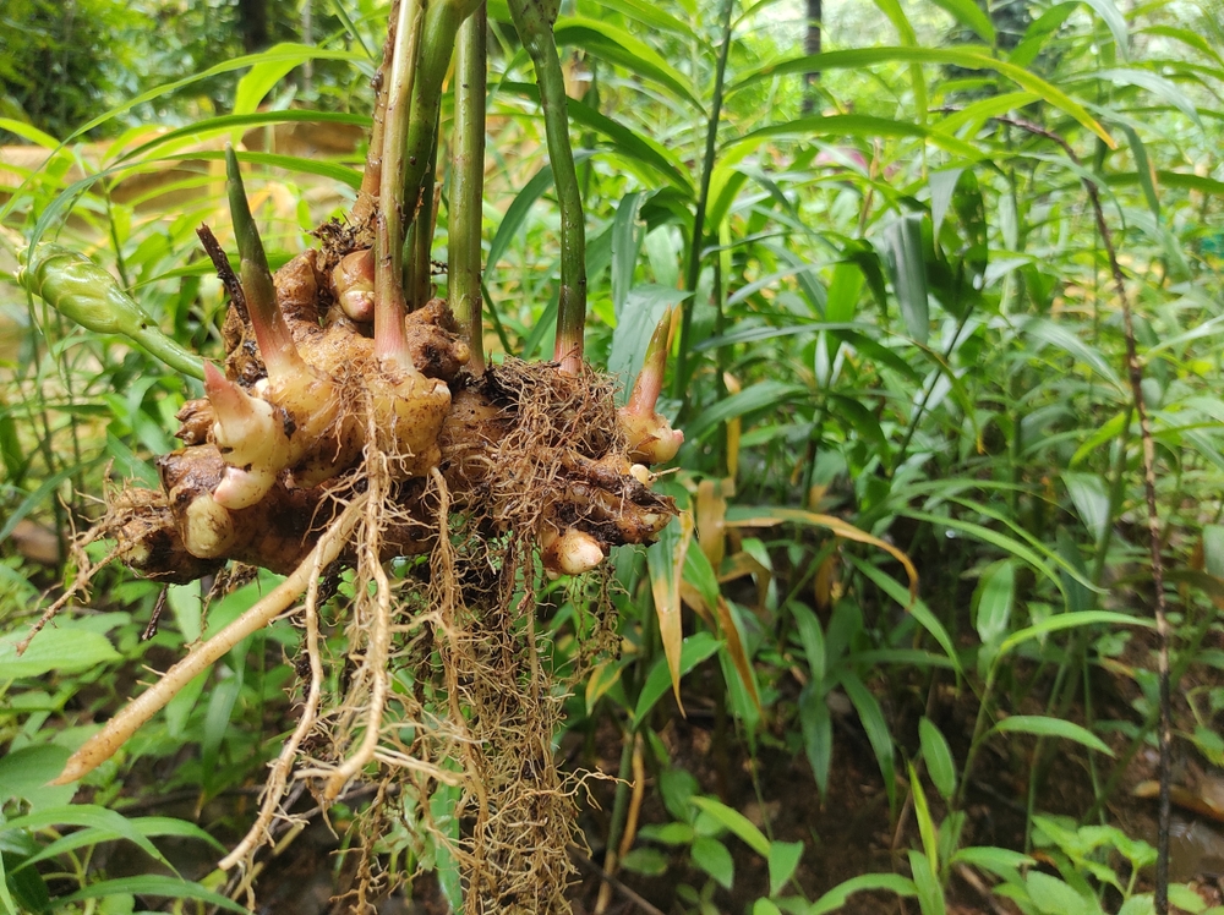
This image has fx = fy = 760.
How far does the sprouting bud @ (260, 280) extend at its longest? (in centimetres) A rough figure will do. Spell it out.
Seven centimetres
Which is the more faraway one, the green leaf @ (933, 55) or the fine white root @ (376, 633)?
The green leaf
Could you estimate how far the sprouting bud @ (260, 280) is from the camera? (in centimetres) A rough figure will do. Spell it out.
Twenty-two centimetres
